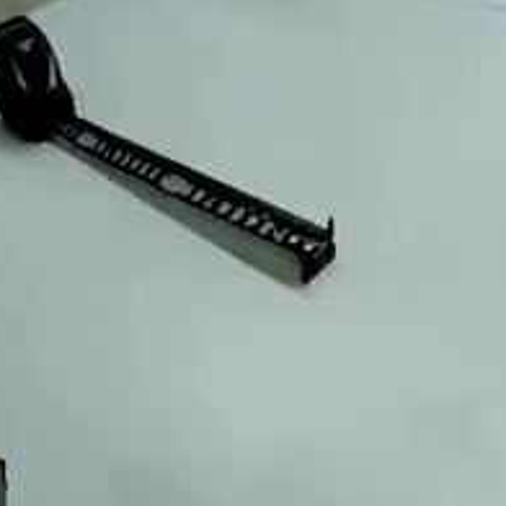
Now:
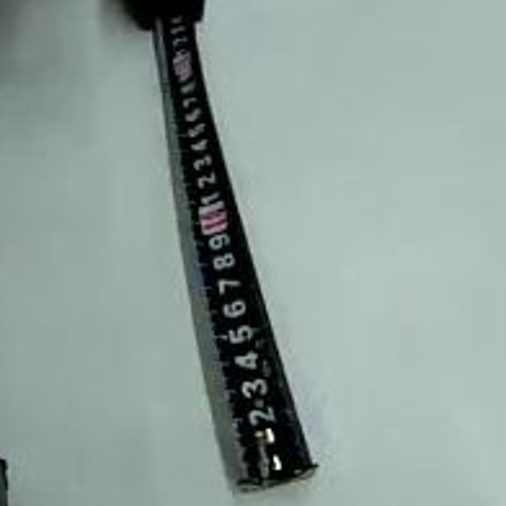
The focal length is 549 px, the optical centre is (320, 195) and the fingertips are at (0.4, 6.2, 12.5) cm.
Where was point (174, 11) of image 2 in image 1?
[56, 120]
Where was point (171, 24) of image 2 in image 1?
[60, 127]
